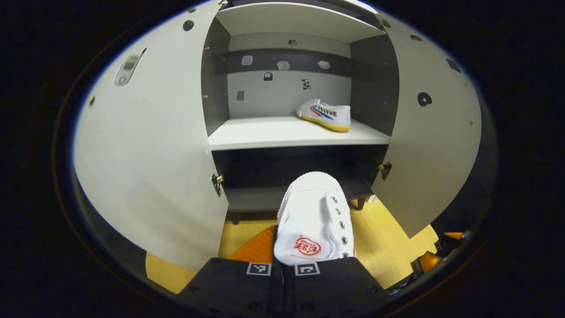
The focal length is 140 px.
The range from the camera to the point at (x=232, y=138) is 29.5 centimeters.
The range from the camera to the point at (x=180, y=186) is 16.3 centimeters.
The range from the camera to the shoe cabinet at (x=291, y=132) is 32.5 centimeters.
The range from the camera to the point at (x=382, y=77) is 27.2 centimeters.
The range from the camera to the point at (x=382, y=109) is 32.2 centimeters.
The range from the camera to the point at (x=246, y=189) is 41.0 centimeters.
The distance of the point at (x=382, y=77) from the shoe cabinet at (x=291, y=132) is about 35.2 centimeters.
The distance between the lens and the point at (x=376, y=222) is 39.5 centimeters.
